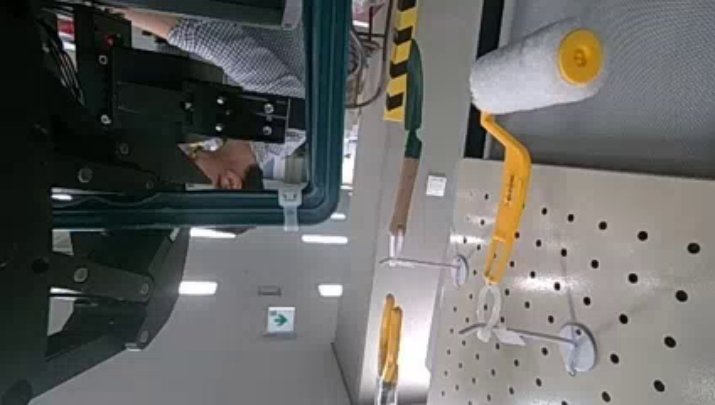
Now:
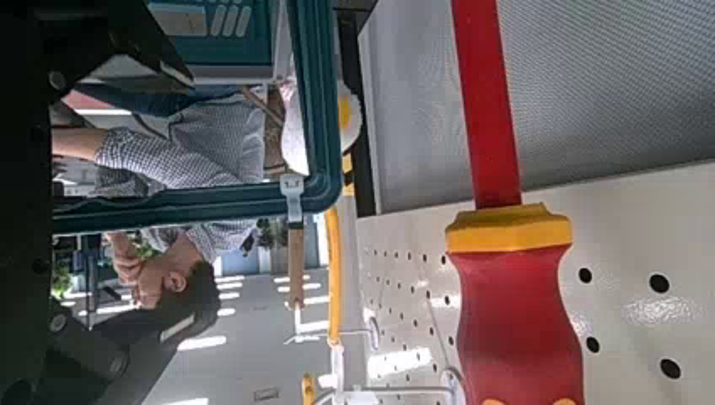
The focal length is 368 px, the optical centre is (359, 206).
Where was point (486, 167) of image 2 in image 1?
moved
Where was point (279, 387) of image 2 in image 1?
[280, 286]
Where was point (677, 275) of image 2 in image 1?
out of view
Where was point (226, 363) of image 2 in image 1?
[237, 256]
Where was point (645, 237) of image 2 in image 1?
out of view
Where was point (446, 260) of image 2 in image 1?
[603, 226]
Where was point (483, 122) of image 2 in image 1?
moved
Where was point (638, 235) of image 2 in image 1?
out of view
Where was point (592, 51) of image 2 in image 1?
out of view
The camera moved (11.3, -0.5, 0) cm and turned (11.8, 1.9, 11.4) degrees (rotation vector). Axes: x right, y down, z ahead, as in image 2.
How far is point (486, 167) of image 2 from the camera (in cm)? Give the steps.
Match in image 1: it moved, so can't triangulate
Depth by eye ≈ 7.7 cm
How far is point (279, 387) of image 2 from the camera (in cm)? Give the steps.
Match in image 1: (280, 286)
Lens distortion: small
With the camera's turn undone = (280, 286) rotated by (-11.8, -1.9, -11.4) degrees = (288, 388)
Shift in x = 288 - 279 = 9 px, too small to triangulate
Depth by eye ≈ 374.0 cm
